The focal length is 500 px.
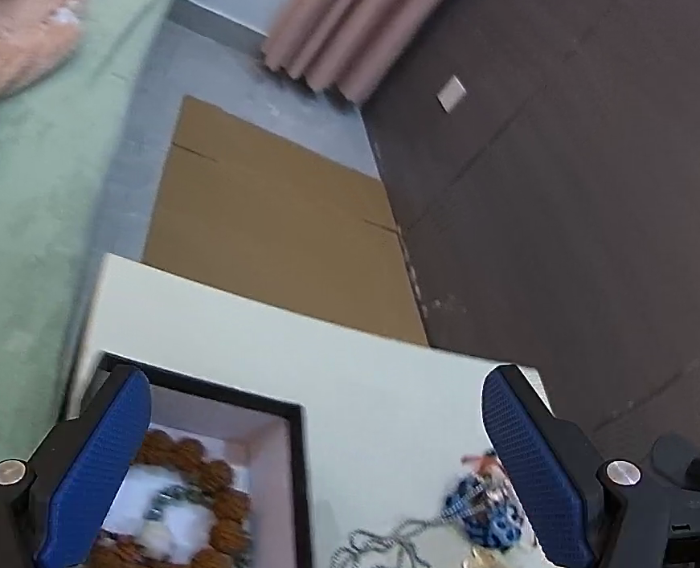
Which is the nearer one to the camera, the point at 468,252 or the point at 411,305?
the point at 468,252

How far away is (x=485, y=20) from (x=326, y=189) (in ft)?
2.315

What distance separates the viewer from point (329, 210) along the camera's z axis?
4.173ft

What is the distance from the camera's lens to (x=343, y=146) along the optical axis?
5.071 ft

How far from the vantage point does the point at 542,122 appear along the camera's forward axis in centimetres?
103.4

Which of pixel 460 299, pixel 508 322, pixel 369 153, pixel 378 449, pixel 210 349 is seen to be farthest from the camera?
pixel 369 153

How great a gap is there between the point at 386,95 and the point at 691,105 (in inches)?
44.82

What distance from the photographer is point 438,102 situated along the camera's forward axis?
4.554ft

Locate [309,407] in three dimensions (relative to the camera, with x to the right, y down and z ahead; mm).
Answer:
(-26, 81, 316)

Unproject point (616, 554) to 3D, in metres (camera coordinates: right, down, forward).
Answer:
(0.040, 0.041, 0.057)

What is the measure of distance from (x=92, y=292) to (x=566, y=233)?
877 mm

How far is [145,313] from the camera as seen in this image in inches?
11.07

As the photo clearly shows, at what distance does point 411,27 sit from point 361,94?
0.999 feet

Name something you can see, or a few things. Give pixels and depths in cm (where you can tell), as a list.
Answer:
- silver chain [378, 557]
- green sheet [5, 240]: 24.6 cm
- dark wall panel [672, 128]: 74.7 cm
- black-rimmed box [300, 489]: 21.5 cm
- white table [374, 377]: 36.9 cm

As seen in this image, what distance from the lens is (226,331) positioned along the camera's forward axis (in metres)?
0.312

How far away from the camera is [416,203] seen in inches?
53.59

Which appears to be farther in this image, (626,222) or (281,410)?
(626,222)

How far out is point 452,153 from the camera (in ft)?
4.202
